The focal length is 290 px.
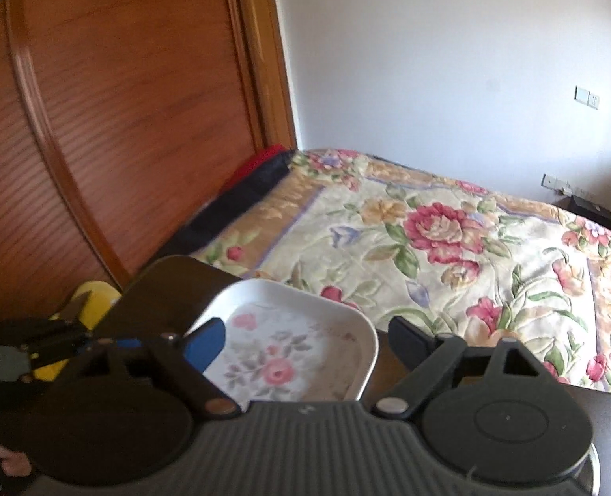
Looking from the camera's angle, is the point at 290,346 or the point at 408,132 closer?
the point at 290,346

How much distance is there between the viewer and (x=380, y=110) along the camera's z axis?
1.58 meters

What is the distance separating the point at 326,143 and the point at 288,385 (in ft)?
6.44

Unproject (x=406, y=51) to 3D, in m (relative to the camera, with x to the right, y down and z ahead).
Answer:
(0.546, -1.080, 1.251)

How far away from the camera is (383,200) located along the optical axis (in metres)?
0.92

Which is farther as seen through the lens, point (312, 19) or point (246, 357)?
point (312, 19)

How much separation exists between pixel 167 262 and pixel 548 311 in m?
0.81

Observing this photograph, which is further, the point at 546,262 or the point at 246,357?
the point at 546,262

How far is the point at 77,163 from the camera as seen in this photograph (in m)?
0.50

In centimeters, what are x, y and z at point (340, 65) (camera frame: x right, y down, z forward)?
(20.5, -111.3, 151.2)

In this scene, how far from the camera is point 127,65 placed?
0.51 meters

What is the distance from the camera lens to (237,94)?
862 mm

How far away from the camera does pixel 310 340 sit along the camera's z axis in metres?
0.22

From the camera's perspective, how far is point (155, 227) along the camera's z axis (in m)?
0.76

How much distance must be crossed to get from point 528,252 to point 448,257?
0.27m

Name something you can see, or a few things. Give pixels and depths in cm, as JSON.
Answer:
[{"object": "ribbed wooden wall", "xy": [109, 124], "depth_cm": 53.6}]

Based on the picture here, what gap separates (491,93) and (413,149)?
0.62 meters

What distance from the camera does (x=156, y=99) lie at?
62.4cm
